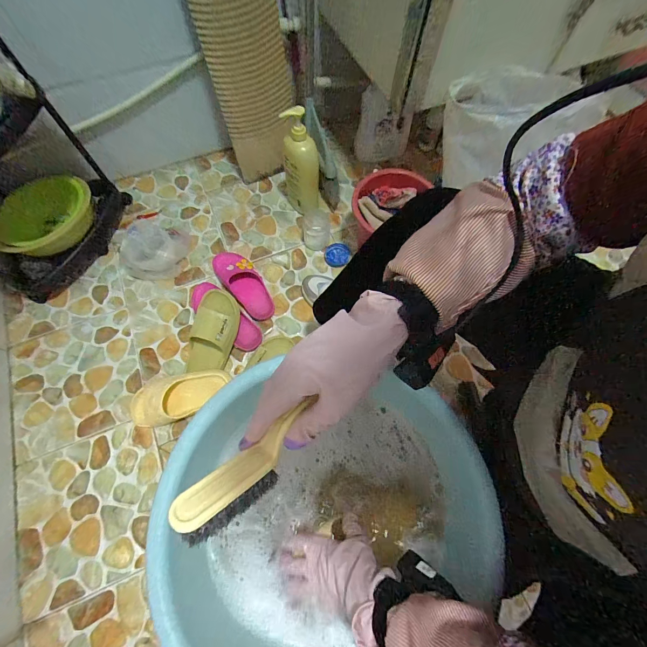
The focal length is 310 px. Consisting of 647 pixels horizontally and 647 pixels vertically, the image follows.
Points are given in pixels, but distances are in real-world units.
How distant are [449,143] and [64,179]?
909 millimetres

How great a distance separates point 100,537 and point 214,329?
48.4cm

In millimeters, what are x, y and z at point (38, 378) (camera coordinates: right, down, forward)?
(-689, 132, 758)

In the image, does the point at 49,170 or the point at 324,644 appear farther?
the point at 49,170

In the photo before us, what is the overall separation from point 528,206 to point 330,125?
0.904m

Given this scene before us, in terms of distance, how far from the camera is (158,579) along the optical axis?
14.74 inches

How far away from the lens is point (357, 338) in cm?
27.8

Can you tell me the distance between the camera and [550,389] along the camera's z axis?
35.1cm

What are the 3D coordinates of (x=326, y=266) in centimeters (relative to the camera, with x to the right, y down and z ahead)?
(0.8, -16.2, 88.4)

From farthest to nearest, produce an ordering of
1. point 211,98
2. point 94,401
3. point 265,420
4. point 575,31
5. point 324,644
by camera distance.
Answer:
point 211,98
point 94,401
point 575,31
point 324,644
point 265,420

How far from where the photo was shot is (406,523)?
1.572 ft

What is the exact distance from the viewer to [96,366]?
2.537 ft

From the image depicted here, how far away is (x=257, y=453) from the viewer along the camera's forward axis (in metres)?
0.295

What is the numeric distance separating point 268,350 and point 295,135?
503 millimetres

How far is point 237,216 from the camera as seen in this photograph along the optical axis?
0.932 m

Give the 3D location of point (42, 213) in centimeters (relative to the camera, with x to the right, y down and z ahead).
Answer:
(-72.6, -28.4, 81.3)

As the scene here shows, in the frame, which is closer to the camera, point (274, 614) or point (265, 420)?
point (265, 420)

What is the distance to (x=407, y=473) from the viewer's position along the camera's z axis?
1.651 feet

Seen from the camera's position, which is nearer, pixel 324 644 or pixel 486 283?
pixel 486 283

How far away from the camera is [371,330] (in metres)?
0.278

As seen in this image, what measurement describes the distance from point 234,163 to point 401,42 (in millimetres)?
592

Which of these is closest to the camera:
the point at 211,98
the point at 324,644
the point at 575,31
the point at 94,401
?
the point at 324,644

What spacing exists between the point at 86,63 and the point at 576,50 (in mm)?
1079
